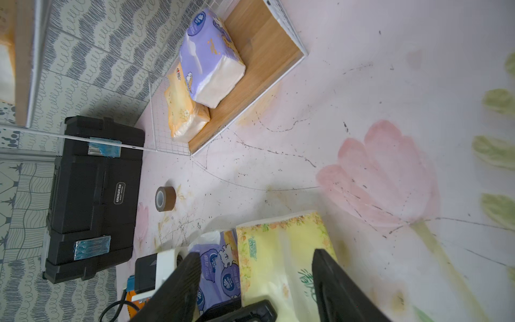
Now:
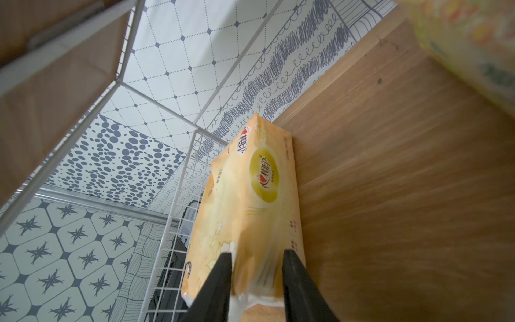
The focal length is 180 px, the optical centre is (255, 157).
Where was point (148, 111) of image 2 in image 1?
out of view
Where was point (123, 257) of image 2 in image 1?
[3, 196]
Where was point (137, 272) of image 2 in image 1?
[29, 206]
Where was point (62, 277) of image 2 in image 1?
out of view
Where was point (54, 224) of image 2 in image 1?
out of view
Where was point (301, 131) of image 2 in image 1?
out of view
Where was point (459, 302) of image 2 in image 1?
out of view
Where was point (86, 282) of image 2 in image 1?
out of view
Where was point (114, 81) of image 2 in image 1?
out of view
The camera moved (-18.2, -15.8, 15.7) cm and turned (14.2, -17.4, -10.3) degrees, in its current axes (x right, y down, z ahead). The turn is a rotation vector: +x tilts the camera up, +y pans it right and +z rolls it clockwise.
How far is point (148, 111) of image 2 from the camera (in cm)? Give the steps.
Same point in image 1: out of view, so can't triangulate
Depth by eye: about 38.0 cm
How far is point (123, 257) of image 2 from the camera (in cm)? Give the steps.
Same point in image 1: (3, 196)
Lens distortion: small, but non-square pixels can throw off triangulation
Depth by eye: about 60.8 cm
